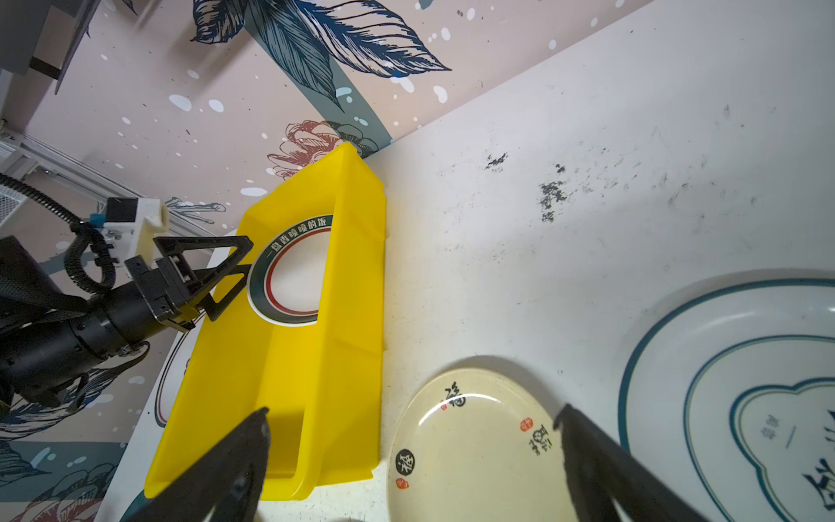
In the wrist camera image, does the plate at pixel column 476, row 446 need to be moved right or left to be at the yellow bin at pixel column 285, row 354?
Left
Relative to the photo, should the yellow bin at pixel column 285, row 354 be pushed down or up so it arrives at the plate at pixel column 476, row 446?
Down
